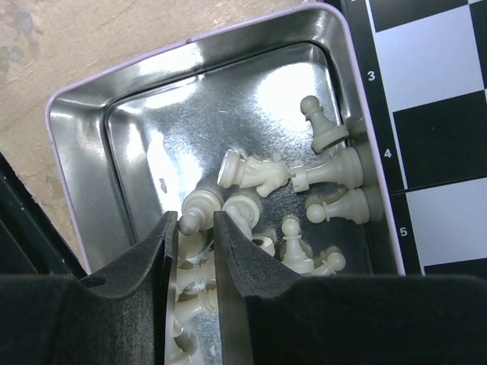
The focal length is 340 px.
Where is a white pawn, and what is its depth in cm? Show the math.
Position in the image: (330, 132)
Opposite edges: (306, 97), (333, 144)
Apparent size = √((333 - 306)² + (144 - 97)²) = 54 px
Actual size ≈ 2.4 cm
Distance from the camera = focal length · actual size / apparent size = 340 · 2.4 / 54 = 15.1 cm
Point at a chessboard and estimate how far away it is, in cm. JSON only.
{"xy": [440, 38], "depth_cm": 12.6}
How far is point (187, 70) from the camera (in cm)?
15.4
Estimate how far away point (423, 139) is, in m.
0.132
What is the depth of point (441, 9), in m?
0.125
